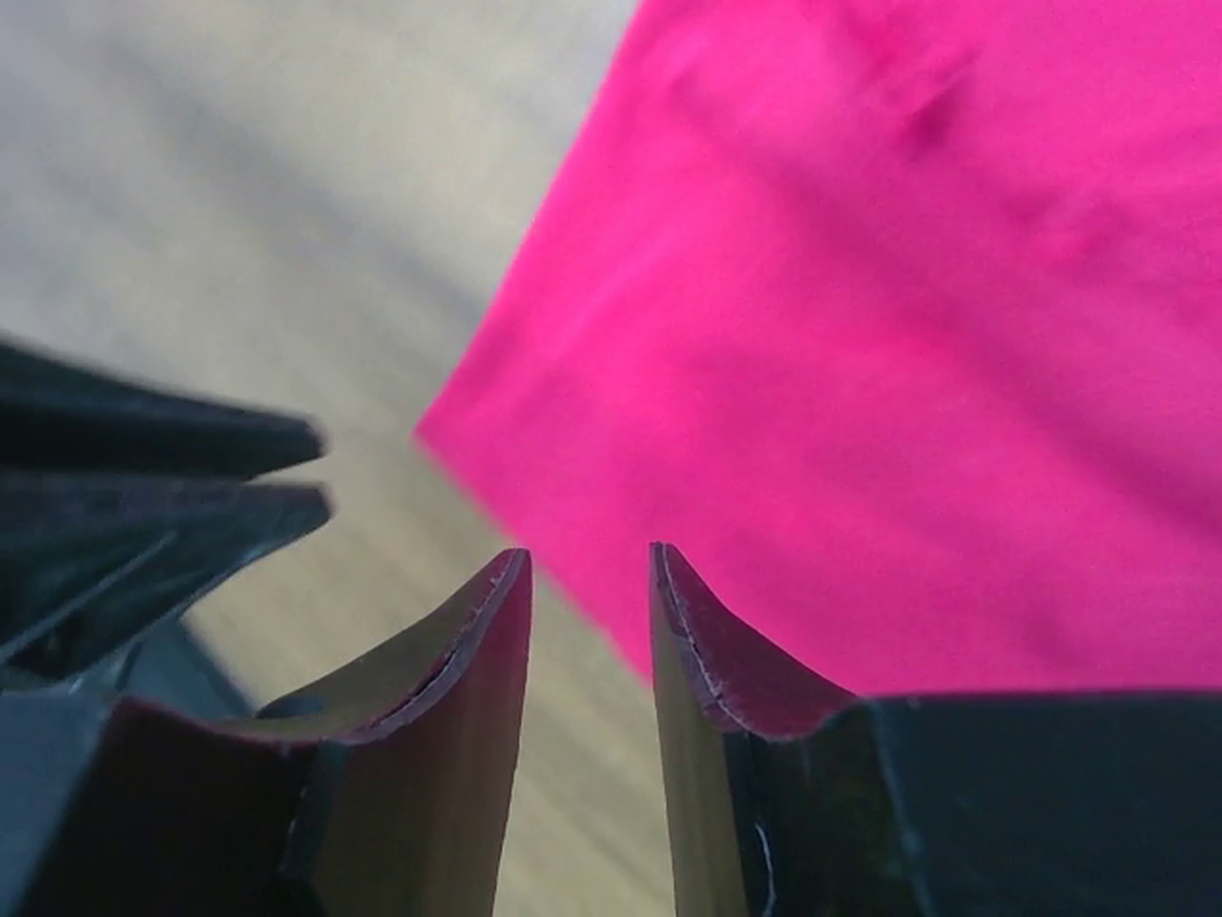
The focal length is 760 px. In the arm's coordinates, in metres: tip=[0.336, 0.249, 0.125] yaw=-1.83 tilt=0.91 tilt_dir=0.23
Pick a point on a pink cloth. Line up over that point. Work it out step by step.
Pink cloth: pixel (854, 323)
Going straight down, the gripper lands at: (758, 497)
Offset right in the image ~ 0.030 m
Offset up in the image ~ 0.050 m
Image right, in the arm's axes = (cos(yaw), sin(yaw)) = (cos(-1.83), sin(-1.83)) = (-0.256, -0.967)
Image up, in the arm's axes = (-sin(yaw), cos(yaw)) = (0.967, -0.256)
Move = offset right * image right + offset up * image up = 0.030 * (-0.256, -0.967) + 0.050 * (0.967, -0.256) = (0.041, -0.042) m
Target = tip + move = (0.336, 0.249) + (0.041, -0.042) = (0.377, 0.207) m
Distance to move = sqrt(0.041**2 + (-0.042)**2) = 0.059 m
Lined up to begin with (within 0.02 m)? 0.059 >= 0.02, so no
